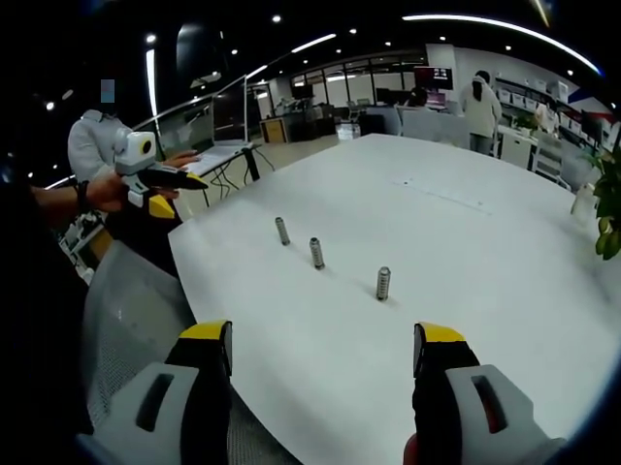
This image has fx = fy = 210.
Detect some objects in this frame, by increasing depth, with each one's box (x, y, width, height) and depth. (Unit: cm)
- metal spring: [376, 266, 15, 35]; 23.5 cm
- metal spring: [310, 237, 15, 32]; 29.8 cm
- metal spring: [276, 217, 14, 29]; 36.2 cm
- black monitor: [211, 82, 35, 58]; 58.3 cm
- black monitor: [391, 90, 20, 16]; 408.5 cm
- black monitor: [376, 88, 18, 17]; 419.5 cm
- black monitor: [292, 85, 21, 15]; 422.1 cm

